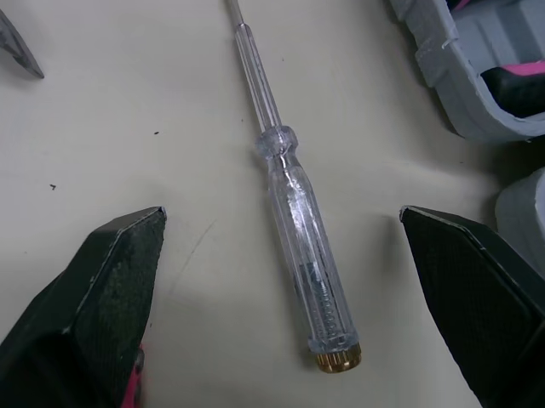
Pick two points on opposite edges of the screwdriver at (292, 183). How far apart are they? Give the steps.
Actual size ~ 1.2 cm
Endpoints: (269, 190), (308, 179)
Size in the image = sqrt((308 - 269)**2 + (190 - 179)**2) = 41 px
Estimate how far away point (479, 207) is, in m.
0.106
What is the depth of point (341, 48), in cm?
11.4
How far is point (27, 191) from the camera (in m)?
0.101
